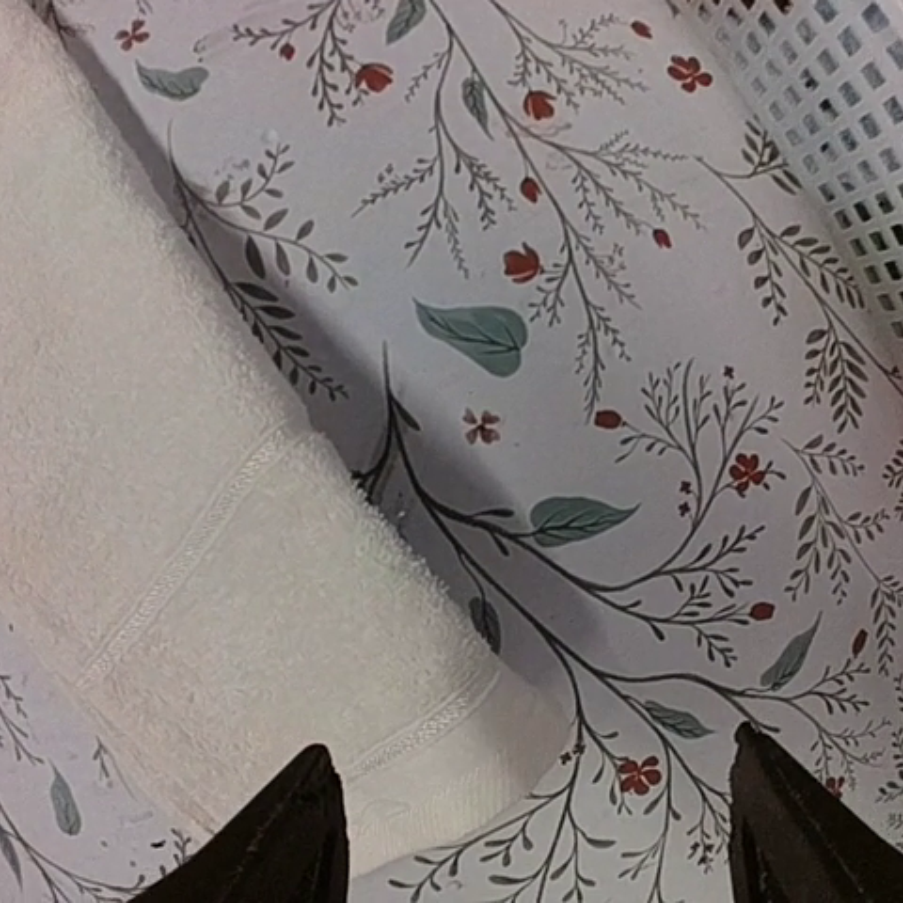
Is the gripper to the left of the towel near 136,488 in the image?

No

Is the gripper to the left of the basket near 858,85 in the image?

Yes

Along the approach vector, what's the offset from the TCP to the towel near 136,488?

7.4 cm

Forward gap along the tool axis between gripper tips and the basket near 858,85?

10.0 cm

